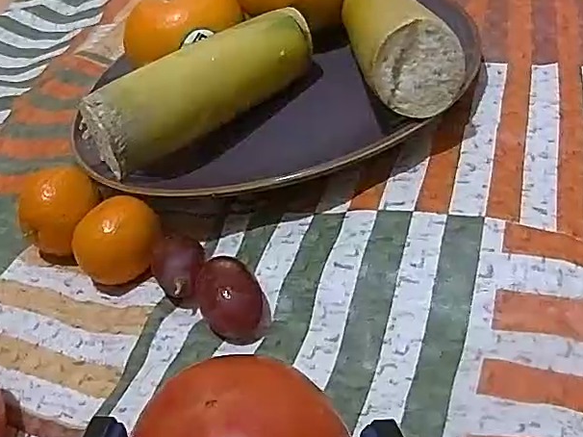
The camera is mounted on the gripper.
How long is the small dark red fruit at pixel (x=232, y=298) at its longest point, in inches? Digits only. 1.1
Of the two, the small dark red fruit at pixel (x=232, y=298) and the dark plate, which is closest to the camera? small dark red fruit
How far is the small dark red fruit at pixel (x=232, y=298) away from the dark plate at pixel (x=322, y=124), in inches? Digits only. 4.0
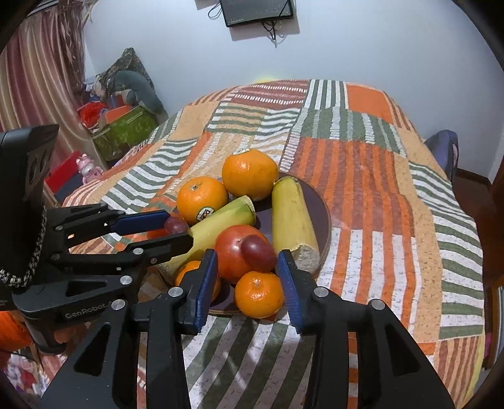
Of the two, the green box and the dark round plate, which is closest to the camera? dark round plate
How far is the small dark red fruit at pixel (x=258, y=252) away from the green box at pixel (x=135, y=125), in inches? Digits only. 62.2
